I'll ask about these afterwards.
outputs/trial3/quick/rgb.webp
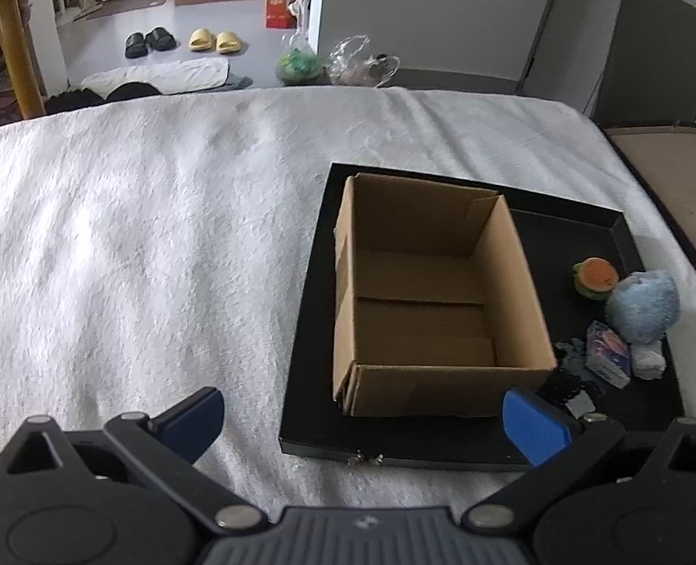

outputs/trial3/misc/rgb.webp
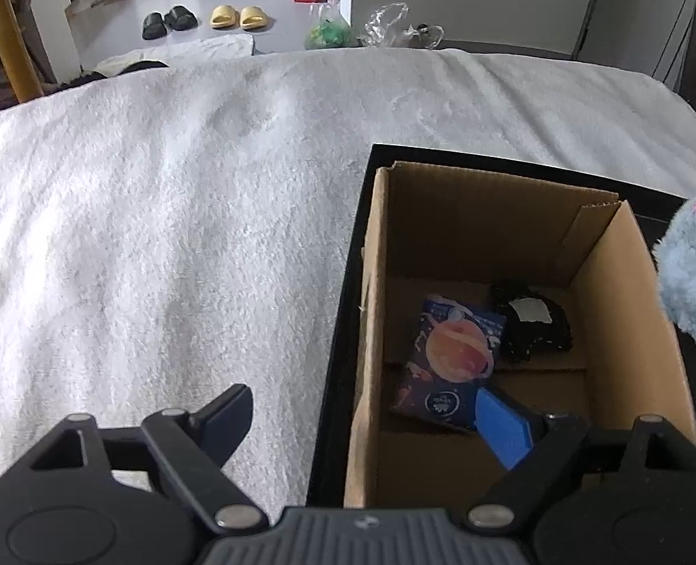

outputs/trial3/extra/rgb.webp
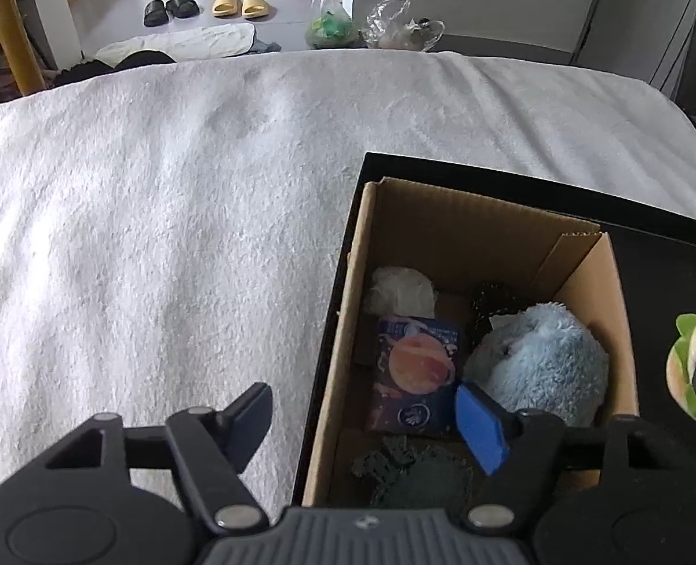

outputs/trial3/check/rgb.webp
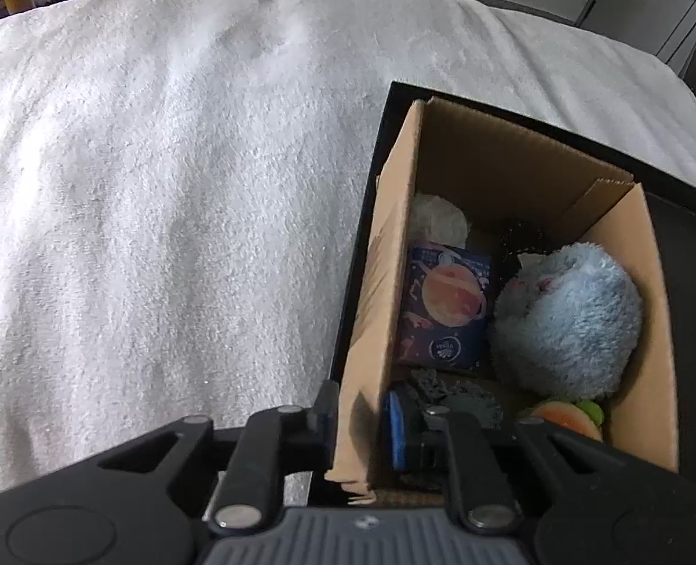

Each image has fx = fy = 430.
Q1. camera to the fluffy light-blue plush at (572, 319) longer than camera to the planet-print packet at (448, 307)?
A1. No.

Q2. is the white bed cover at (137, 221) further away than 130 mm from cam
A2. Yes.

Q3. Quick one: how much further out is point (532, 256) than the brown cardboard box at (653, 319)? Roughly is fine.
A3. 65 mm.

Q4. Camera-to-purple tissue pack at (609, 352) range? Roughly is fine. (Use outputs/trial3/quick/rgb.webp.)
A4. 345 mm.

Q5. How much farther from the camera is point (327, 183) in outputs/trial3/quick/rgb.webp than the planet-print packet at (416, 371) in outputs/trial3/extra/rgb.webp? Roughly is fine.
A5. 237 mm.

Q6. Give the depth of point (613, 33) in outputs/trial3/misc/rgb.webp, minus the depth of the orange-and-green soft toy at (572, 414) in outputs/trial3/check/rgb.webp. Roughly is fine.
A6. 896 mm.

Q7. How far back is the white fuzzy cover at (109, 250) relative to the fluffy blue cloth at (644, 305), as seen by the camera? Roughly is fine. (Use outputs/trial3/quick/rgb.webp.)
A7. 77 mm.

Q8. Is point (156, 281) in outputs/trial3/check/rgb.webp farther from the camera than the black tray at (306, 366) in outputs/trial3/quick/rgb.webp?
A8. No.

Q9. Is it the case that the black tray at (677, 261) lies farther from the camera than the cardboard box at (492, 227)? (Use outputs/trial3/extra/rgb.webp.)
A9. Yes.

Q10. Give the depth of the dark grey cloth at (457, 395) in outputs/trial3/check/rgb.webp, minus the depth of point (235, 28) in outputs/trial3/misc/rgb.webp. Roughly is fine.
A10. -1244 mm.

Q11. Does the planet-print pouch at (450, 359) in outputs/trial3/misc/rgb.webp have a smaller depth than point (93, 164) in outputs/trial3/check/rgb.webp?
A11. Yes.

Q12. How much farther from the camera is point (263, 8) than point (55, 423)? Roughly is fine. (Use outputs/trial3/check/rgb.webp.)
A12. 198 mm.

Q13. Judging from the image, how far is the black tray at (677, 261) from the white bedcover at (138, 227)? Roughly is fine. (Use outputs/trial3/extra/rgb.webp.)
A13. 490 mm.

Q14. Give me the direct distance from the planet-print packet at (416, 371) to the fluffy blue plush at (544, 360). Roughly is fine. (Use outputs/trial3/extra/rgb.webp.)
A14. 75 mm.

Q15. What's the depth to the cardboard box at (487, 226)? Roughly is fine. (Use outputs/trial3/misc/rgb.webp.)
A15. 232 mm.

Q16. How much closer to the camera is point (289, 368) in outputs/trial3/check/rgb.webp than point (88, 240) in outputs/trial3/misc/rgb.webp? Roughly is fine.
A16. 86 mm.

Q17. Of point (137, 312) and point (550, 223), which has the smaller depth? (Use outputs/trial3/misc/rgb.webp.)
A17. Point (550, 223).

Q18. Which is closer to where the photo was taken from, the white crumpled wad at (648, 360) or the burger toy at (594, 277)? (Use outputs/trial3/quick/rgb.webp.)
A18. The white crumpled wad.

